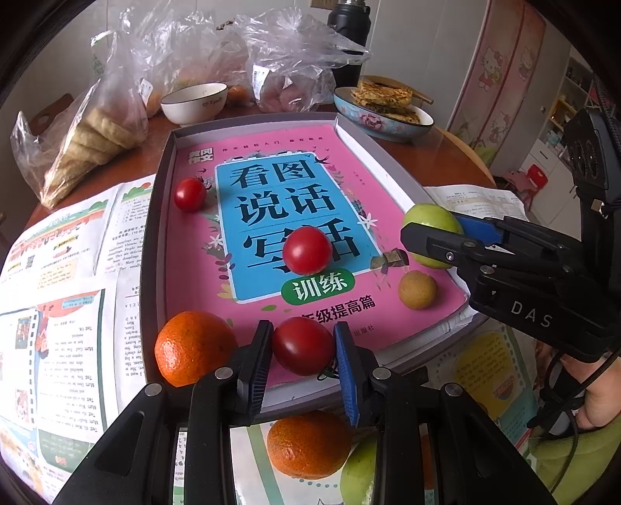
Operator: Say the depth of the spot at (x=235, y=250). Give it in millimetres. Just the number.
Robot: 170
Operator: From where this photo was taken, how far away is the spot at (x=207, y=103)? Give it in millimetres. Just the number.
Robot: 272
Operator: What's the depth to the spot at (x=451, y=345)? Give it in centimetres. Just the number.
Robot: 12
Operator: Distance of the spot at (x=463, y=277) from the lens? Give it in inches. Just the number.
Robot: 4
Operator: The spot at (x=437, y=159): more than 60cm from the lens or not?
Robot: no
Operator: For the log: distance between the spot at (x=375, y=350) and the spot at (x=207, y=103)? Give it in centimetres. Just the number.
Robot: 37
